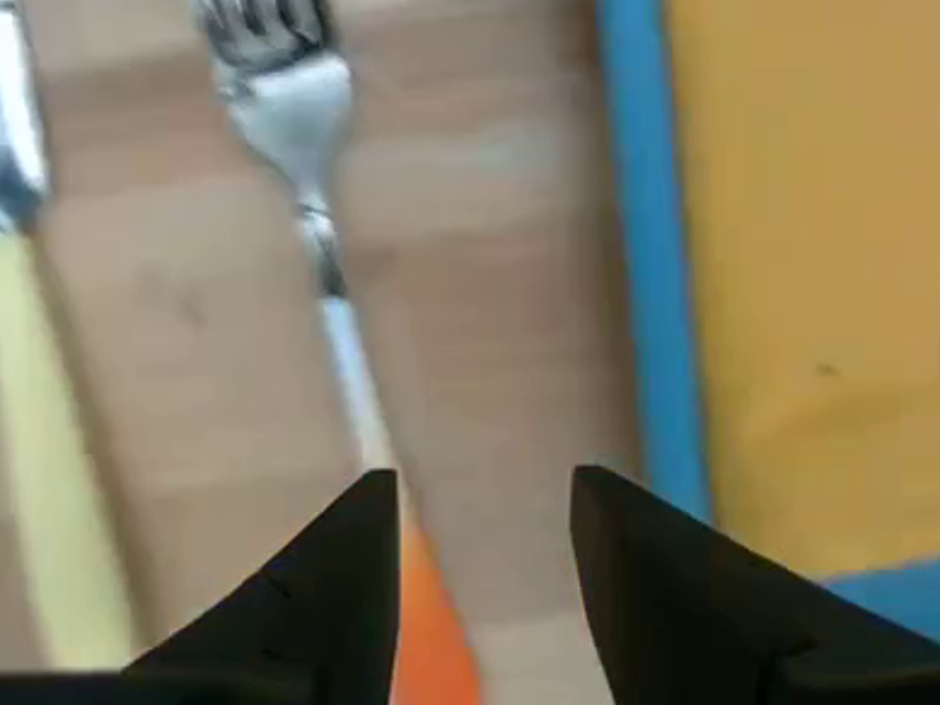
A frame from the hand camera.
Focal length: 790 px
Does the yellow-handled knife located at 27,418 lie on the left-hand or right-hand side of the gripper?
left
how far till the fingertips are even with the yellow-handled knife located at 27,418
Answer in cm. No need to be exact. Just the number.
6
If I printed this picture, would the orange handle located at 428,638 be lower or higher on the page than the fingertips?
lower
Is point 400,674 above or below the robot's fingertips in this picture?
below
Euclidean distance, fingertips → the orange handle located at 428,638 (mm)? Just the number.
92
